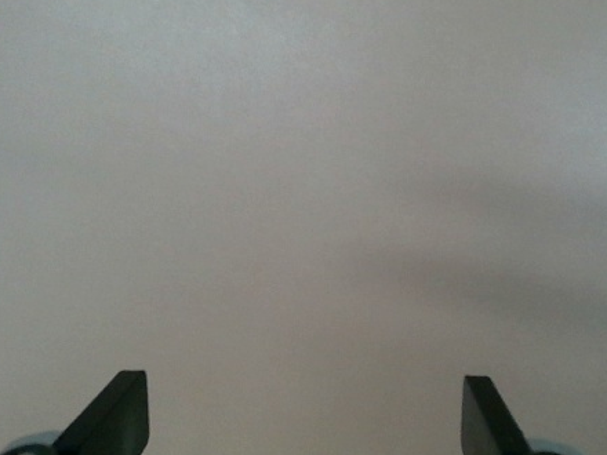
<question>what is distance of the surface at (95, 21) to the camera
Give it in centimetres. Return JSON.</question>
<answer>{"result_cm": 57.5}</answer>
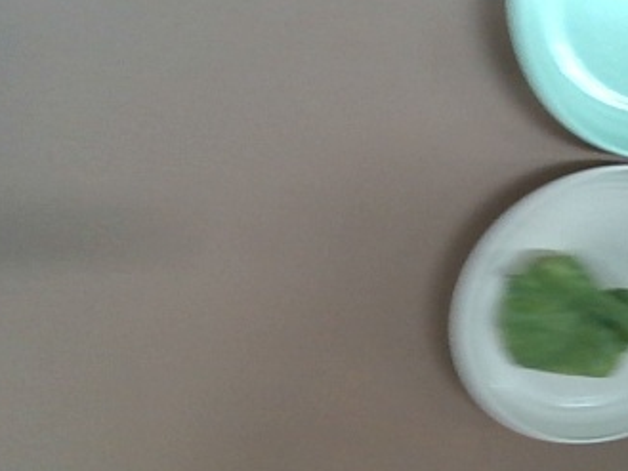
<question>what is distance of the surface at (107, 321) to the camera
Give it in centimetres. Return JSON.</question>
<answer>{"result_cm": 47.3}</answer>
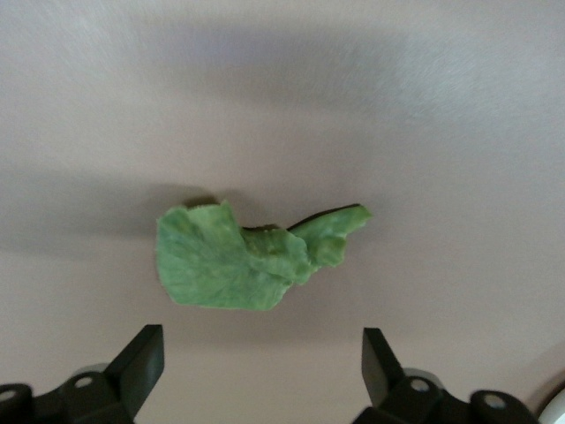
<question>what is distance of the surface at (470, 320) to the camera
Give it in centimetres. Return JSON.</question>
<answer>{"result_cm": 31.5}</answer>
